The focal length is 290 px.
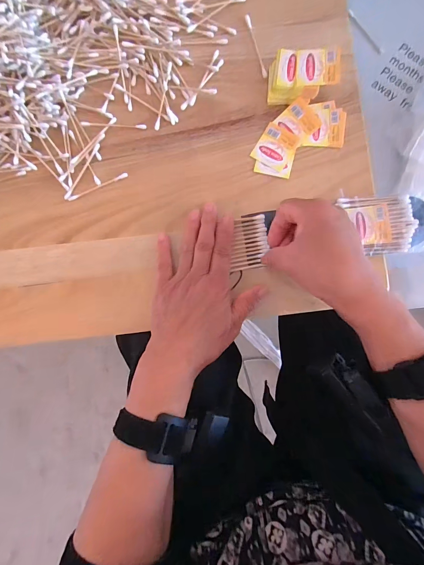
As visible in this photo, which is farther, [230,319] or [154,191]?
[154,191]

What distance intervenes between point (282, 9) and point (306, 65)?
8.4 centimetres

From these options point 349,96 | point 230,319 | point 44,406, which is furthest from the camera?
point 44,406

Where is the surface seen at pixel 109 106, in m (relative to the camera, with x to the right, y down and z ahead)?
(-0.115, -0.196, 0.328)

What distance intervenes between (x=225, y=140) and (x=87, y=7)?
0.680 feet

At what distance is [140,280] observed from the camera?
0.317 metres

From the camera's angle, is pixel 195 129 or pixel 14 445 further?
pixel 14 445

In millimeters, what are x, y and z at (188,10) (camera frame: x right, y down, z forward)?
(-26, -298, 322)

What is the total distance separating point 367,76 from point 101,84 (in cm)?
33.1

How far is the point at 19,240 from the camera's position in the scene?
33.0cm

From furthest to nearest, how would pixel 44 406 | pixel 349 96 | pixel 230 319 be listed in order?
pixel 44 406
pixel 349 96
pixel 230 319

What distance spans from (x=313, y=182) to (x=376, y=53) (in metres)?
0.217

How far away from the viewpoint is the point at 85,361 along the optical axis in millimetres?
854

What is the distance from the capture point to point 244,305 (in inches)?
11.54

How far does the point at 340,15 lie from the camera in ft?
1.044

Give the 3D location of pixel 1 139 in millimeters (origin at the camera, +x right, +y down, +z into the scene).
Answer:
(-221, -150, 307)

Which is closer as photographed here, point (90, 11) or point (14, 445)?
point (90, 11)

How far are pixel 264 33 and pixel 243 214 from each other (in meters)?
0.202

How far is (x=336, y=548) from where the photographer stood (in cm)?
23.2

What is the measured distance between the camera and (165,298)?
0.293 metres

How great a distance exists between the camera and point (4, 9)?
0.284 metres

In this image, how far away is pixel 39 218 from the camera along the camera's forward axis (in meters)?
0.330

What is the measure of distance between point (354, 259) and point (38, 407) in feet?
3.153
